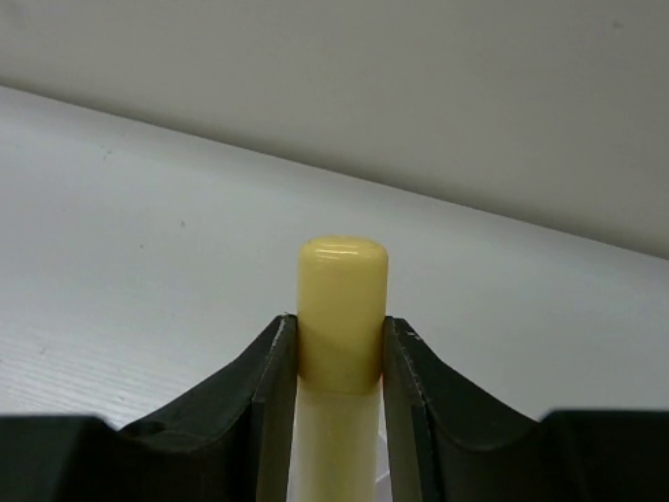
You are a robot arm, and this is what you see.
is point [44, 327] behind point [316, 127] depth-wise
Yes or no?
No

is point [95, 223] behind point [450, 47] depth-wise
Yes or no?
Yes

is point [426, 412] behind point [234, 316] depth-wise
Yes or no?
No

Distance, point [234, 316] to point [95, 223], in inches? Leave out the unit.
5.4

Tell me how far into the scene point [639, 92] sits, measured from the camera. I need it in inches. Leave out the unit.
13.0

